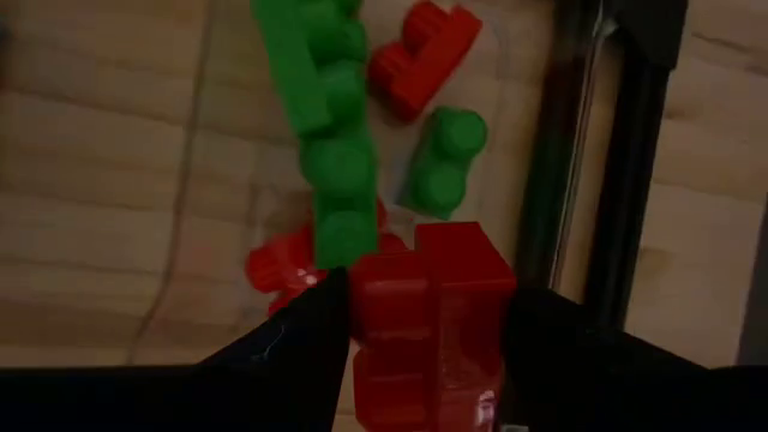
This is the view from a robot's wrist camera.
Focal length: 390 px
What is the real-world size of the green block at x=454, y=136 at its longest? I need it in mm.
61

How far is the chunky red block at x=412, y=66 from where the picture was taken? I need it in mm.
213

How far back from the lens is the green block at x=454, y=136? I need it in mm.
211

